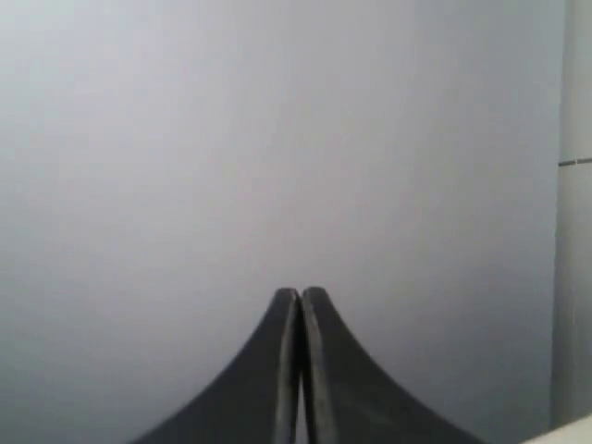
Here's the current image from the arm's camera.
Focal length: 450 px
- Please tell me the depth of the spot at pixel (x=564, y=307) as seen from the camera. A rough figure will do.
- around 123cm
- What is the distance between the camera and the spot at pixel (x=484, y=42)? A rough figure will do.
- around 96cm
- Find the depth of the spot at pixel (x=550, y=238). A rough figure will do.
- around 116cm
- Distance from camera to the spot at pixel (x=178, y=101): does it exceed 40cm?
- yes
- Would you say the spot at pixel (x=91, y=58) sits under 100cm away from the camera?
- yes
